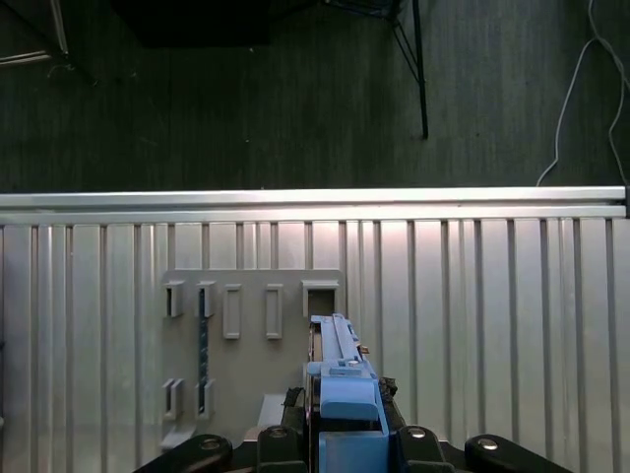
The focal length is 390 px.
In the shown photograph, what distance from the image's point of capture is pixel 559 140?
129.3 centimetres

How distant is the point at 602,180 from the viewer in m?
1.292

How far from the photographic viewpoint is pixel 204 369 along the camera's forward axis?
16.66 inches

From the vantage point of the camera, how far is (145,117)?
4.102 ft

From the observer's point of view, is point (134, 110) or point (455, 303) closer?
point (455, 303)

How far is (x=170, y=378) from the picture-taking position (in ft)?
1.423

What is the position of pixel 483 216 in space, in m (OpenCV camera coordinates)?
(0.199, -0.030, 0.455)

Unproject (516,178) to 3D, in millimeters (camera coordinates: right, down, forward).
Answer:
(669, -209, 1281)

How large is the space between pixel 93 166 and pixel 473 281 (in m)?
1.230

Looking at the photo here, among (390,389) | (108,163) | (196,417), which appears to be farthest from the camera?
(108,163)

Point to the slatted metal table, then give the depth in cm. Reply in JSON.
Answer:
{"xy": [491, 314], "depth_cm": 45.4}

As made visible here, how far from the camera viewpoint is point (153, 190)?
1.246 meters

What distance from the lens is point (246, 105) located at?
125.6 cm

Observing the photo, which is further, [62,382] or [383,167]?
[383,167]

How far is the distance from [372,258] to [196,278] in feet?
0.660

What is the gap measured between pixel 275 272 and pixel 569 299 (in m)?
0.348

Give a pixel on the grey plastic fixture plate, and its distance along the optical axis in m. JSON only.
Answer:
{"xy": [246, 374], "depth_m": 0.436}

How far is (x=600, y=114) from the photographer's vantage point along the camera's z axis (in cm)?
130.2

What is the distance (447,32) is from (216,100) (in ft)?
2.619
